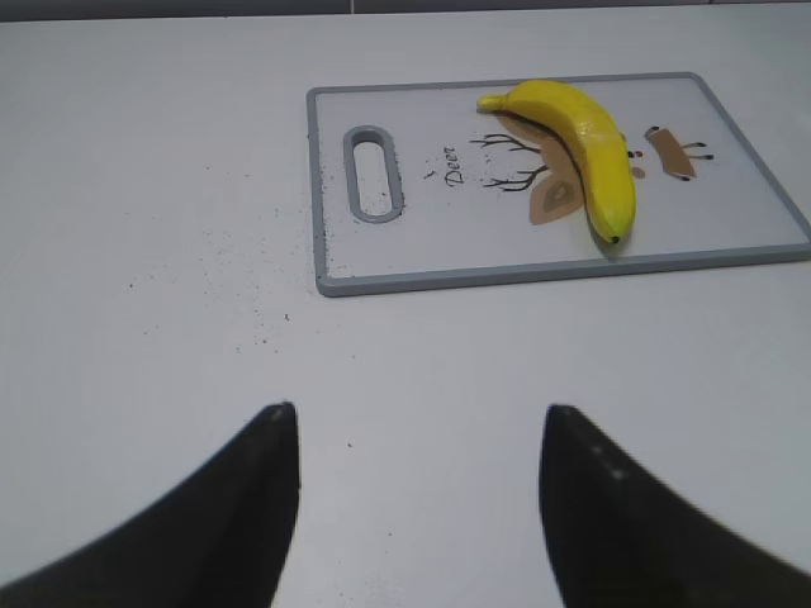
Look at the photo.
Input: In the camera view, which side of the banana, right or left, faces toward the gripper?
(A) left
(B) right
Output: (A) left
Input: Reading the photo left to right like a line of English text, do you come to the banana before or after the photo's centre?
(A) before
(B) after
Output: (B) after
